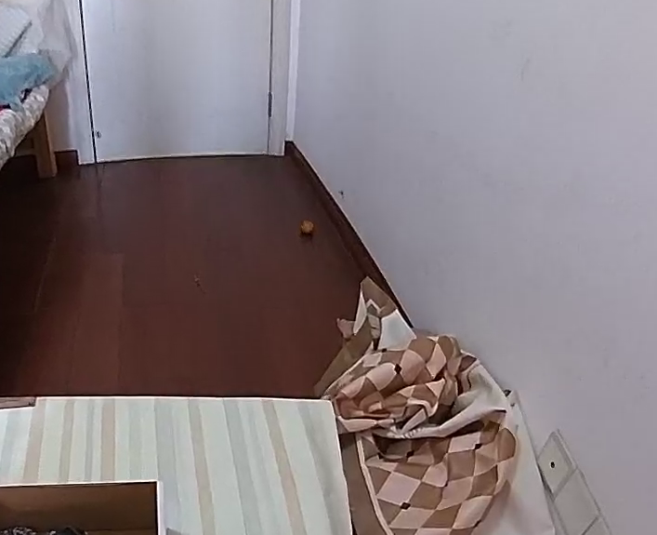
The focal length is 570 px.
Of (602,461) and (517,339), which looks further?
(517,339)

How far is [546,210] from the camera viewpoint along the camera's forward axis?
36.83 inches

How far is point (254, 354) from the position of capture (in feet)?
4.702

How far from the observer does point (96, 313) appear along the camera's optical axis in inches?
58.63

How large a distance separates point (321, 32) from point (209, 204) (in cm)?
82.3

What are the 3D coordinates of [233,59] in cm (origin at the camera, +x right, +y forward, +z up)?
(-36.1, 242.2, 94.0)

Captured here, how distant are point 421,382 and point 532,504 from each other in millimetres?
286

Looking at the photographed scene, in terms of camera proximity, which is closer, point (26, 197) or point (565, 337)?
point (565, 337)

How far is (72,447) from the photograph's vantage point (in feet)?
1.771

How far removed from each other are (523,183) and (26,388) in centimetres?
117.0

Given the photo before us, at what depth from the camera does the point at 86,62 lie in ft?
7.341

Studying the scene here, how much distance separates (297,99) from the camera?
2560 millimetres

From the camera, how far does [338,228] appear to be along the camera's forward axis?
6.677ft

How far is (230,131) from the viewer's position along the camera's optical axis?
2.602 m

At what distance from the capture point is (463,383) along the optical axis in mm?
1101

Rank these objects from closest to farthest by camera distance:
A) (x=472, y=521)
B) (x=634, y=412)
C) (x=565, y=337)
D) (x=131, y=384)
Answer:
1. (x=634, y=412)
2. (x=472, y=521)
3. (x=565, y=337)
4. (x=131, y=384)

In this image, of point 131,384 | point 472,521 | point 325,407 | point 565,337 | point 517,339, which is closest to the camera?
point 325,407

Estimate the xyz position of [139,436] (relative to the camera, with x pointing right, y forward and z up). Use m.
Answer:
(-0.200, 0.568, -0.179)

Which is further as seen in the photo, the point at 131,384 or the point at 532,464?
the point at 131,384

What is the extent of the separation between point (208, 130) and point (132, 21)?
0.621m

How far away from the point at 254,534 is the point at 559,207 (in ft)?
2.340

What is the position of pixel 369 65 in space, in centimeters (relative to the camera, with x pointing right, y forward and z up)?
(15.1, 168.5, 62.0)

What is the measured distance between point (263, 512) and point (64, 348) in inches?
40.59
